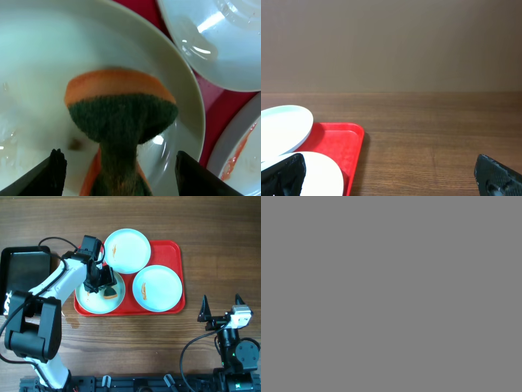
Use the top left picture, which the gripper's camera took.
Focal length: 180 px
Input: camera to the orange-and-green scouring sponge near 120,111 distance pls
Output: 7.4 cm
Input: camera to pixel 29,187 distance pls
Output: 5.9 cm
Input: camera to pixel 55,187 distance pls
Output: 8.1 cm
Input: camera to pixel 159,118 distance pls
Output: 8.3 cm
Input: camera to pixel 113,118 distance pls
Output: 7.4 cm
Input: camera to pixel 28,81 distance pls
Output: 8.7 cm
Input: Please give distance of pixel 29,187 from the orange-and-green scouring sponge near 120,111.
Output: 4.3 cm
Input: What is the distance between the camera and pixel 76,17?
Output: 8.3 cm
